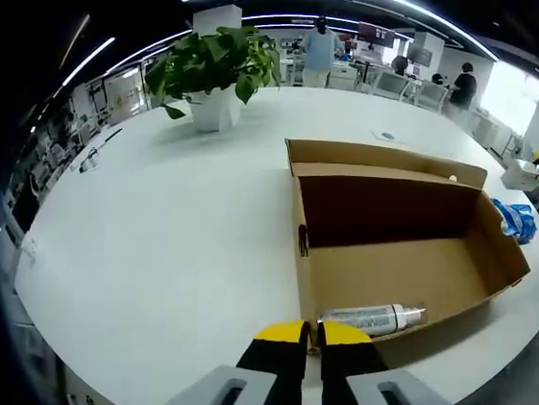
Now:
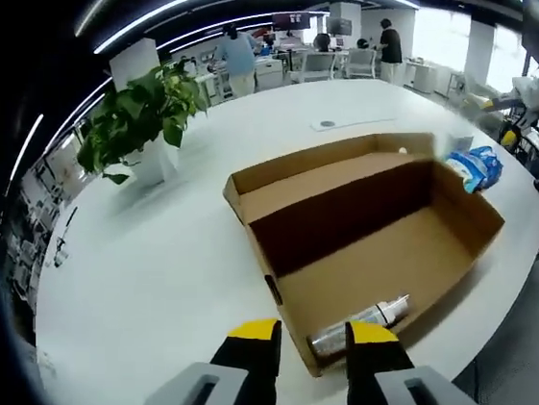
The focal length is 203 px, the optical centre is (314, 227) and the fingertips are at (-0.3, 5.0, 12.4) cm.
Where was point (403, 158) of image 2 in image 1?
[452, 182]
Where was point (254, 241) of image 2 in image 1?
[297, 195]
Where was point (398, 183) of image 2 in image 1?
[443, 200]
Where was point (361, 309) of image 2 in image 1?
[377, 303]
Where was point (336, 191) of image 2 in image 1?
[388, 182]
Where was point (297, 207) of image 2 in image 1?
[347, 182]
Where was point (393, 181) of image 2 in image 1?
[440, 196]
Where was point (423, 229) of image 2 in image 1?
[451, 255]
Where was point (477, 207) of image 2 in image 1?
[509, 248]
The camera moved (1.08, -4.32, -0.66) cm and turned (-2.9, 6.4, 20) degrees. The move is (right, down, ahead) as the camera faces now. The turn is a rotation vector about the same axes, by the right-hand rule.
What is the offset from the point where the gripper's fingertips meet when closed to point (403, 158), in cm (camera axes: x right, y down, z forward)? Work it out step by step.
Match in image 1: (452, 182)
Lens distortion: too large to triangulate
Depth ≈ 27.9 cm
Right of the camera ≈ 13.8 cm
Down from the camera ≈ -10.7 cm
From the fingertips = (right, down, depth) - fingertips = (13.8, -10.7, 27.9) - (-0.3, 5.0, 12.4) = (14.1, -15.7, 15.5) cm
Would closing now pinch that exact spot? no
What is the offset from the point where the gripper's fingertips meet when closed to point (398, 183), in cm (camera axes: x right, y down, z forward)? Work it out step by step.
Match in image 1: (443, 200)
Lens distortion: too large to triangulate
Depth ≈ 26.6 cm
Right of the camera ≈ 12.0 cm
Down from the camera ≈ -6.3 cm
From the fingertips = (right, down, depth) - fingertips = (12.0, -6.3, 26.6) - (-0.3, 5.0, 12.4) = (12.3, -11.3, 14.2) cm
Would closing now pinch that exact spot? no
